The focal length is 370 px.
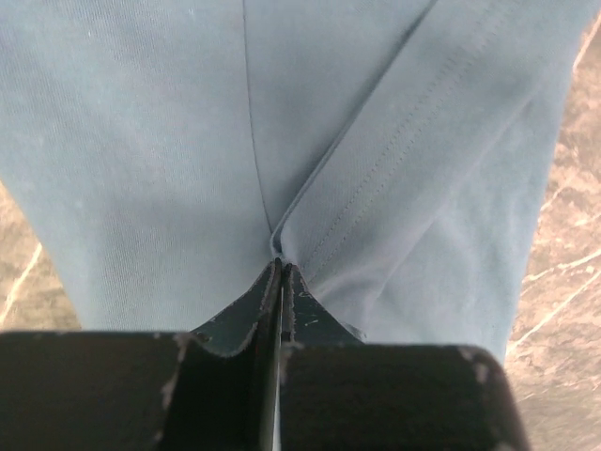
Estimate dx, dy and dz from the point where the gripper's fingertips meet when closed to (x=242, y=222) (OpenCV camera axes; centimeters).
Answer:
(-1.9, -2.0, 1.0)

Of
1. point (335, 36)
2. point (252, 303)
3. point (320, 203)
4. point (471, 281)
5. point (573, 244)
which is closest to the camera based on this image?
point (252, 303)

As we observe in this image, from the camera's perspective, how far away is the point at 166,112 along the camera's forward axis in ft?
0.441

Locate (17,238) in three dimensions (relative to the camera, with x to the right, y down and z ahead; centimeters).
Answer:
(-11.1, 0.4, 14.4)

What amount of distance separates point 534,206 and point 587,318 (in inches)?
5.92

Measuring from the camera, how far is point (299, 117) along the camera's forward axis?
0.491 feet

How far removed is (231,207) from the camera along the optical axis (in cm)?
15.6

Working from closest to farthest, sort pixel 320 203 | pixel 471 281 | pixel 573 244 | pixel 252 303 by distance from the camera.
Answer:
pixel 252 303
pixel 320 203
pixel 471 281
pixel 573 244

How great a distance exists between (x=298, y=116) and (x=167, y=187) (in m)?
0.060

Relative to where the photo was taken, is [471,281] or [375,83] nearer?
[375,83]

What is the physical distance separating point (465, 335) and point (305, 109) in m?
0.185

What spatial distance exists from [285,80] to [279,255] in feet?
0.237

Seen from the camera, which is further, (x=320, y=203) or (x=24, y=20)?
(x=320, y=203)

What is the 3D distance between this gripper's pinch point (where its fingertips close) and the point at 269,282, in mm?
30

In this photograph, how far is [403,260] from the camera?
0.645 feet

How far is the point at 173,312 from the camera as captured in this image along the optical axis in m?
0.167

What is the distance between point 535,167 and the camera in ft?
0.636

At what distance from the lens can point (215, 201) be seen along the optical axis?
0.153 metres

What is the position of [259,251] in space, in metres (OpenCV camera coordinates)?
(-0.018, 0.011, 0.166)

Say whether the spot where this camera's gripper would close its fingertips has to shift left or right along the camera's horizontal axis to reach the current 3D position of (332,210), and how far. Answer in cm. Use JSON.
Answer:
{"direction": "right", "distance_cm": 2.1}

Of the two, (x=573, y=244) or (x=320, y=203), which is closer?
(x=320, y=203)

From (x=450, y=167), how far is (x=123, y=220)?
14.4 centimetres

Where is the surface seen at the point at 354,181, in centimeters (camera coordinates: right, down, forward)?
(2.4, -2.0, 15.9)

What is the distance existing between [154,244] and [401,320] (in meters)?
0.146

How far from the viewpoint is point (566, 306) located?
27.2 cm

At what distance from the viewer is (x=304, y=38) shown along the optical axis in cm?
13.6

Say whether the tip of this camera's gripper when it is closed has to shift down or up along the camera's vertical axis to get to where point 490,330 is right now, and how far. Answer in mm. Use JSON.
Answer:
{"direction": "down", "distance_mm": 51}
